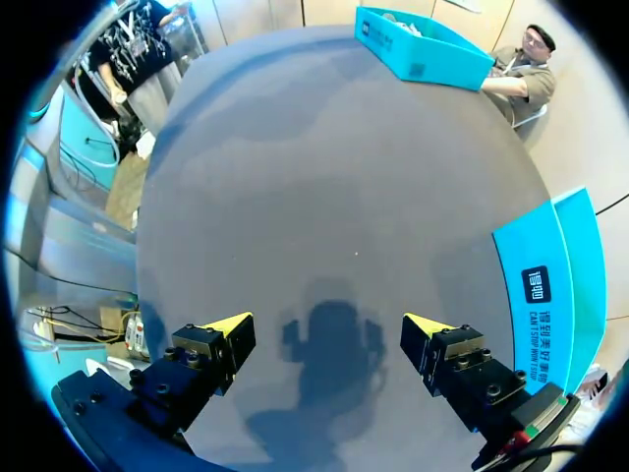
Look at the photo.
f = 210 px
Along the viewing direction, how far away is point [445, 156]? 31.2cm
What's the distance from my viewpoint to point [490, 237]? 27.3cm
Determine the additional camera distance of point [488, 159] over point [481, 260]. 5.0cm
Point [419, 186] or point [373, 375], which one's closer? point [373, 375]
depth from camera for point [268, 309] 25.3cm
